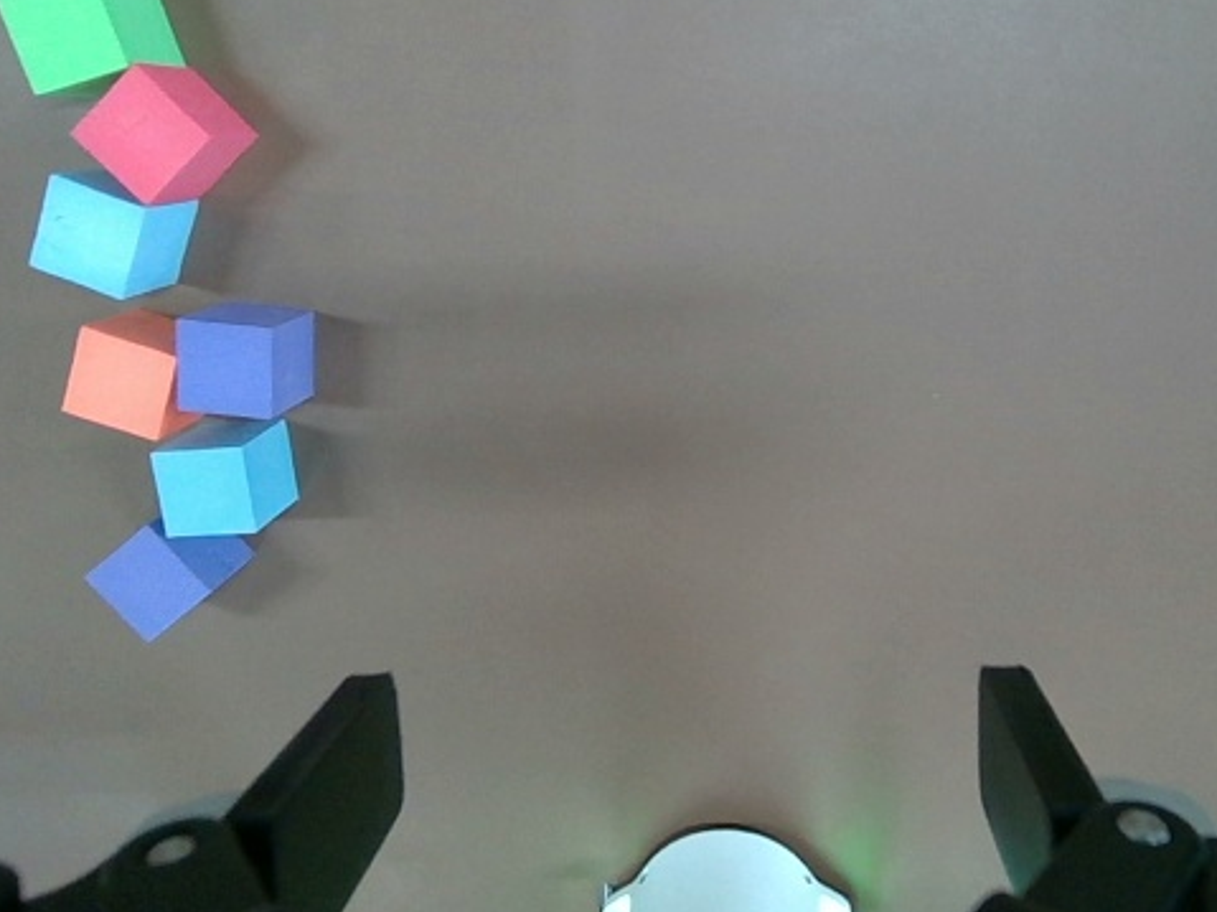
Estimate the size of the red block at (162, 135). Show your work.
Physical size ≈ 8.1 cm
Opposite edges: (119, 181), (210, 85)
Size in pixels = √((210 − 119)² + (181 − 85)²) = 132 px
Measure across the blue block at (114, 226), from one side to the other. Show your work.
Physical size ≈ 6.5 cm
Opposite edges: (94, 288), (126, 192)
Size in pixels = √((126 − 94)² + (288 − 192)²) = 101 px
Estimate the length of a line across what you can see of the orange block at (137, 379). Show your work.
Physical size ≈ 7.8 cm
Opposite edges: (127, 430), (152, 313)
Size in pixels = √((152 − 127)² + (430 − 313)²) = 120 px
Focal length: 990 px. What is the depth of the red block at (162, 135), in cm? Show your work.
Distance from the camera = focal length × physical size ÷ size in pixels = 990 × 8.1 ÷ 132 = 60.8 cm
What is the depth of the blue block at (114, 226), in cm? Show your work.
Distance from the camera = focal length × physical size ÷ size in pixels = 990 × 6.5 ÷ 101 = 63.7 cm
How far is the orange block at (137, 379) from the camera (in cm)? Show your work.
Distance from the camera = focal length × physical size ÷ size in pixels = 990 × 7.8 ÷ 120 = 64.3 cm
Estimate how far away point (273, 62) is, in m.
0.63
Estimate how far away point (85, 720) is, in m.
0.73
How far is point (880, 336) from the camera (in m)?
0.66
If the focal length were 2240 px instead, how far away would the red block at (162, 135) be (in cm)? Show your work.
Distance from the camera = focal length × physical size ÷ size in pixels = 2240 × 8.1 ÷ 132 = 137.5 cm
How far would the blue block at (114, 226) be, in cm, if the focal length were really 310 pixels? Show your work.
Distance from the camera = focal length × physical size ÷ size in pixels = 310 × 6.5 ÷ 101 = 20.0 cm
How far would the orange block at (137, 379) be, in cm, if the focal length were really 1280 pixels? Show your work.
Distance from the camera = focal length × physical size ÷ size in pixels = 1280 × 7.8 ÷ 120 = 83.2 cm
